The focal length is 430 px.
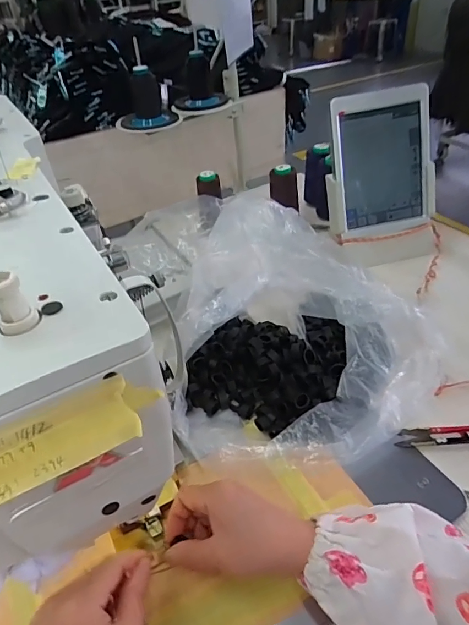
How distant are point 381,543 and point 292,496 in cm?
11.9

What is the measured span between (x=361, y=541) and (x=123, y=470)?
17.4 cm

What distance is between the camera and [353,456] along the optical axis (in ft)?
1.359

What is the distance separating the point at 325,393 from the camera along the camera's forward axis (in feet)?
1.485

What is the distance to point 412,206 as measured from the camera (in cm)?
66.0

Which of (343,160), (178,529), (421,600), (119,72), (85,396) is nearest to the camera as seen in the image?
(85,396)

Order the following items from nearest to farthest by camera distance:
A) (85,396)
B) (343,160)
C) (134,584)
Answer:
(85,396) < (134,584) < (343,160)

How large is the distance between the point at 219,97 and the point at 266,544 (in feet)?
2.738

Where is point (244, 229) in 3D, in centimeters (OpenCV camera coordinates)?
(1.2, -10.3, 53.1)

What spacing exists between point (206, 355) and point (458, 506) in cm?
29.4

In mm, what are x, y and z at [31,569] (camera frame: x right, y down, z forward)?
(-137, 173, 287)

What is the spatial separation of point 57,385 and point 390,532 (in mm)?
242

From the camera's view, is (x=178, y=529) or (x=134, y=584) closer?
(x=134, y=584)

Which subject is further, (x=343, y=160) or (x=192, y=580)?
(x=343, y=160)

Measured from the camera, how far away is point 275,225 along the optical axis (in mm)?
522

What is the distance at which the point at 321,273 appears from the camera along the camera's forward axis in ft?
1.679

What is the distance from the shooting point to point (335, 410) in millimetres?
437

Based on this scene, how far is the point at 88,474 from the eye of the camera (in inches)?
9.18

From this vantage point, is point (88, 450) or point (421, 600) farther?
point (421, 600)

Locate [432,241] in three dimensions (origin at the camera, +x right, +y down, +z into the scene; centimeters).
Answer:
(31.2, -11.2, 67.1)

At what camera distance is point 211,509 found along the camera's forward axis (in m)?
0.332

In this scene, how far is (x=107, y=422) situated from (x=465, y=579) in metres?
0.254

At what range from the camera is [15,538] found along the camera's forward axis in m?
0.242
